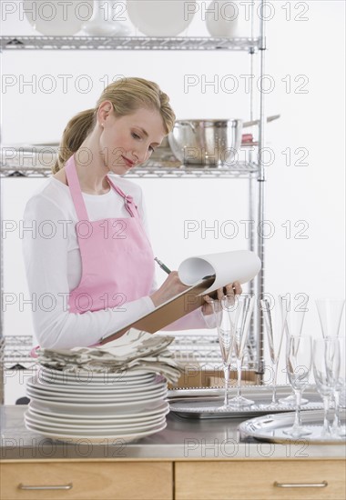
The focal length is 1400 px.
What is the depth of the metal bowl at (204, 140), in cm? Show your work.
Endpoints: (168, 141), (241, 141)
Physical size: about 20.9 cm
Size in pixels = 241 - 168 = 73 px
Depth = focal length * physical size / size in pixels = 1400 * 20.9 / 73 = 400.8 cm
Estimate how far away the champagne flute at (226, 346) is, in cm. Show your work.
Endpoints: (228, 296), (220, 408)
Physical size: about 20.9 cm
Size in pixels = sqrt((228 - 220)^2 + (408 - 296)^2) = 112 px
Depth = focal length * physical size / size in pixels = 1400 * 20.9 / 112 = 261.2 cm
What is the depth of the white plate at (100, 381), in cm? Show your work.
Endpoints: (38, 378), (161, 382)
Physical size: about 21.1 cm
Size in pixels = sqrt((161 - 38)^2 + (382 - 378)^2) = 123 px
Depth = focal length * physical size / size in pixels = 1400 * 21.1 / 123 = 240.2 cm
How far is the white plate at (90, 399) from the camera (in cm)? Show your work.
Endpoints: (29, 399), (164, 399)
Physical size: about 23.0 cm
Size in pixels = 164 - 29 = 135 px
Depth = focal length * physical size / size in pixels = 1400 * 23.0 / 135 = 238.5 cm
